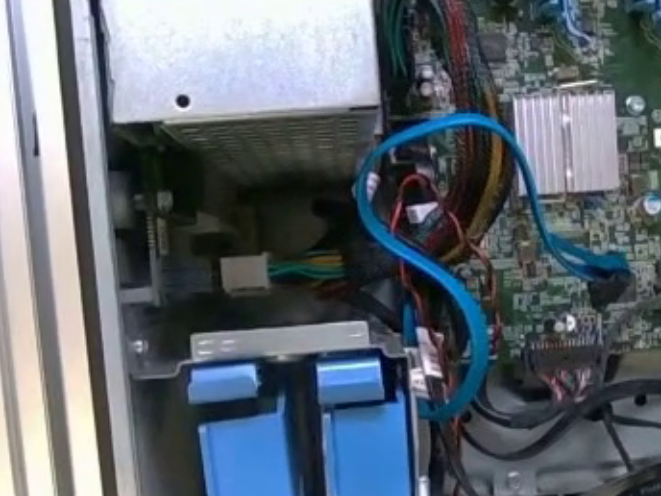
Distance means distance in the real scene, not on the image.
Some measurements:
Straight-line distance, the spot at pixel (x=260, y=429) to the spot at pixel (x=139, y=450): 1 in.
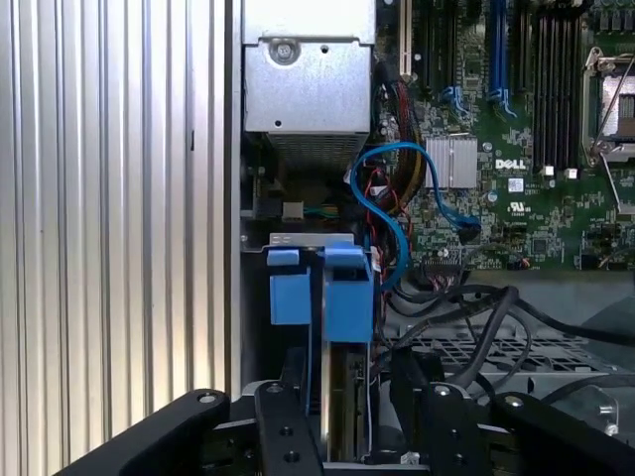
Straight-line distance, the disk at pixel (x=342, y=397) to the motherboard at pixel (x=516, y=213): 9 in.
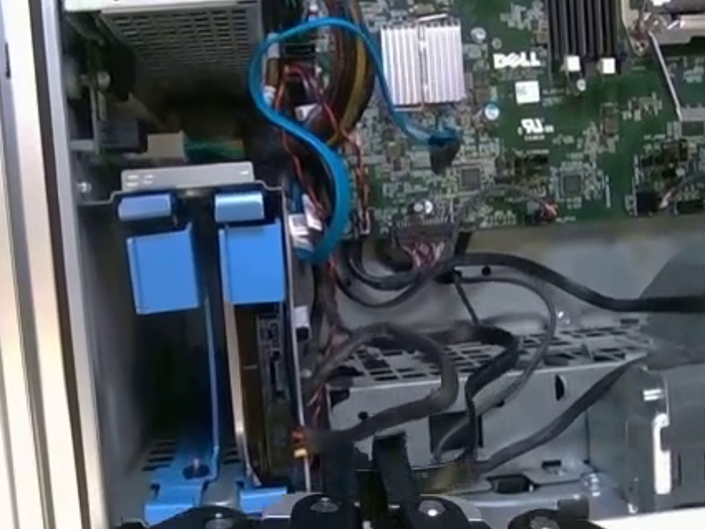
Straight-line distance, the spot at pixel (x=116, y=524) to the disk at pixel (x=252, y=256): 4 in.
